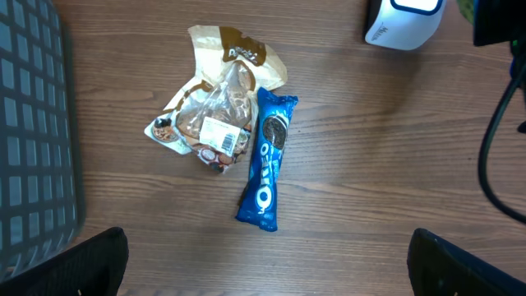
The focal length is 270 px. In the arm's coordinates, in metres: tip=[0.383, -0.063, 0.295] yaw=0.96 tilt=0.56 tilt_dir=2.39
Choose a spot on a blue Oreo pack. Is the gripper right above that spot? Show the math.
Blue Oreo pack: at (258, 209)
Spot straight below the gripper: (244, 190)
Error right in the picture ≈ 0.018 m
Error up in the picture ≈ -0.023 m
Picture right, in the arm's axes = (cos(yaw), sin(yaw)) = (cos(0.96), sin(0.96)) = (0.574, 0.819)
Picture up, in the arm's axes = (-sin(yaw), cos(yaw)) = (-0.819, 0.574)
Move = error right × picture right + error up × picture up = 0.018 × (0.574, 0.819) + (-0.023) × (-0.819, 0.574) = (0.029, 0.002) m
Goal = tip + move = (0.383, -0.063) + (0.029, 0.002) = (0.412, -0.061) m
Distance to move = √(0.029² + 0.002²) = 0.029 m
Lined up (within 0.02 m)? 0.029 ≥ 0.02, so no
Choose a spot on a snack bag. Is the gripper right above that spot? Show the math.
Snack bag: at (203, 126)
Spot straight below the gripper: (244, 190)
Error right in the picture ≈ -0.056 m
Error up in the picture ≈ 0.085 m
Picture right, in the arm's axes = (cos(yaw), sin(yaw)) = (cos(0.96), sin(0.96)) = (0.574, 0.819)
Picture up, in the arm's axes = (-sin(yaw), cos(yaw)) = (-0.819, 0.574)
Move = error right × picture right + error up × picture up = -0.056 × (0.574, 0.819) + 0.085 × (-0.819, 0.574) = (-0.102, 0.003) m
Goal = tip + move = (0.383, -0.063) + (-0.102, 0.003) = (0.281, -0.060) m
Distance to move = √((-0.102)² + 0.003²) = 0.102 m
Lined up (within 0.02 m)? 0.102 ≥ 0.02, so no
